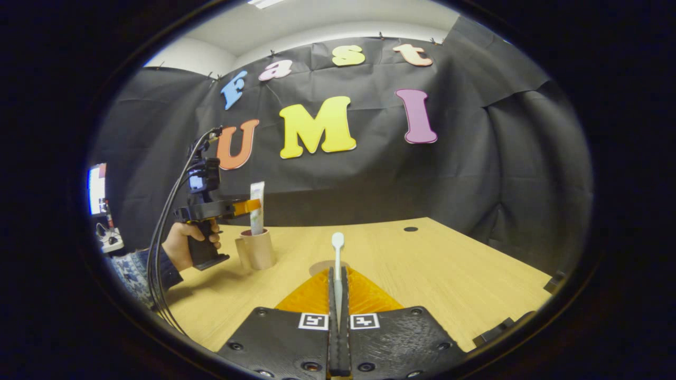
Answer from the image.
What is the distance between the camera and the point at (x=439, y=174) in mm?
Answer:
About 599 millimeters
How far from the point at (x=391, y=183) is the point at (x=428, y=211) in mm?
Answer:
About 208 millimeters
If I'm looking through this camera, how far away is the point at (x=301, y=169) in mm?
Answer:
About 720 millimeters
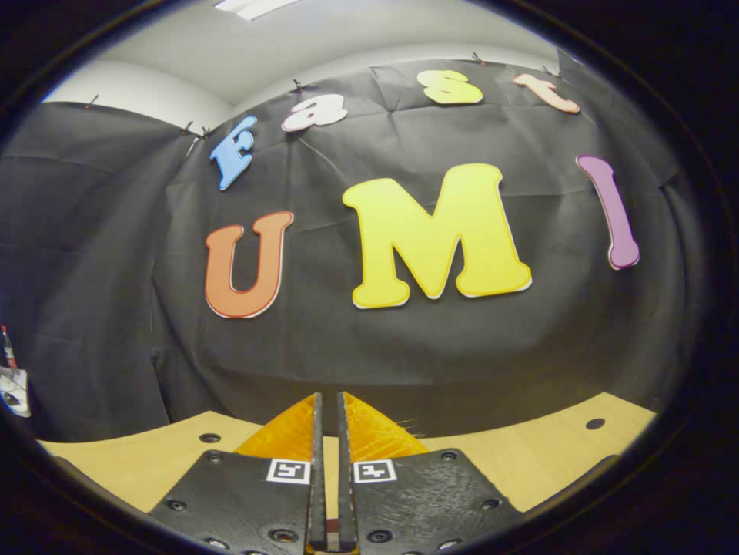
What is the distance between the camera and the point at (x=272, y=200) in mm?
Answer:
About 607 millimeters
How far from the point at (x=152, y=183) is the point at (x=300, y=464) in mm?
Answer:
About 1201 millimeters
If I'm looking through this camera, how far away is the point at (x=321, y=150) in mm?
Answer:
About 594 millimeters
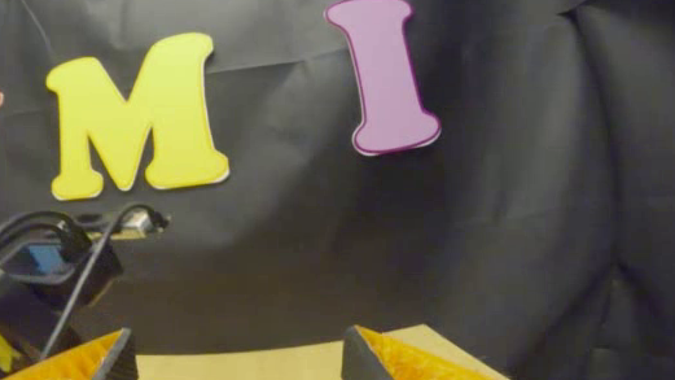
What is the distance between the camera and the point at (x=434, y=232) in mm?
Answer:
About 546 millimeters
How far from the point at (x=359, y=3) is the point at (x=198, y=153) in mm?
Answer:
About 322 millimeters
If I'm looking through this camera, how far away is the point at (x=359, y=3) in mm?
Answer:
About 519 millimeters
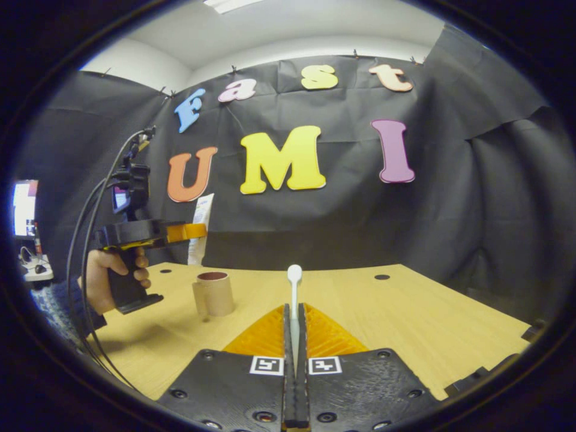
What is the distance between the camera and the point at (x=150, y=213) in mm?
Answer:
About 896 millimeters
How far from the point at (x=425, y=209) is the point at (x=291, y=235) in mm?
Answer:
About 528 millimeters
If I'm looking through this camera, how far away is the point at (x=447, y=210) in mm?
Answer:
About 543 millimeters
